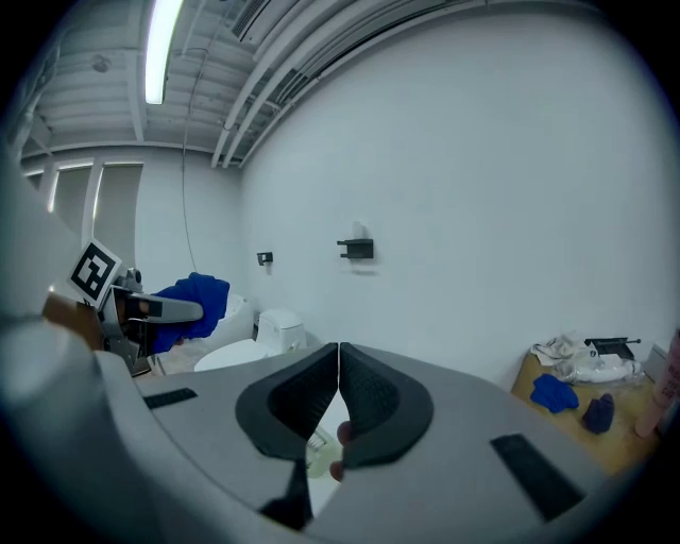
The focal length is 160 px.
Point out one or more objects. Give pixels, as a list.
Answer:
- brush (319,455)

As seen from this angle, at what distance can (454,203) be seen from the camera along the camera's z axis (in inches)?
19.81

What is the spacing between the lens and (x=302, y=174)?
1035 mm

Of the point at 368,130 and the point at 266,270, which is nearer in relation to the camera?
the point at 368,130

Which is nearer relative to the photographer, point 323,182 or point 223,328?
point 323,182

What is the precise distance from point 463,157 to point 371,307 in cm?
77.5

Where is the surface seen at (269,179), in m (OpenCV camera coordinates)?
(-0.699, -0.894, 1.359)

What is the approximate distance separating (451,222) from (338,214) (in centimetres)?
56.8

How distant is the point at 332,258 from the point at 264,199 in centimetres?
110.8

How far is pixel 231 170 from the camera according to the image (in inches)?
74.14

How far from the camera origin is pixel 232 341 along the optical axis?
142.5 cm

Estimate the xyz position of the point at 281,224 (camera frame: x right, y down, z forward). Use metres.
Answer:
(-0.508, -0.391, 1.277)

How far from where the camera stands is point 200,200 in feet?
5.42

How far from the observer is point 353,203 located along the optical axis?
0.80 metres

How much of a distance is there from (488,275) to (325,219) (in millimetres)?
848

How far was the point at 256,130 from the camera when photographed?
1540mm

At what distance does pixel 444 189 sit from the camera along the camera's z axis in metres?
0.52

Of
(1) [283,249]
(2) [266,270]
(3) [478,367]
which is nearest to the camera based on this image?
(3) [478,367]
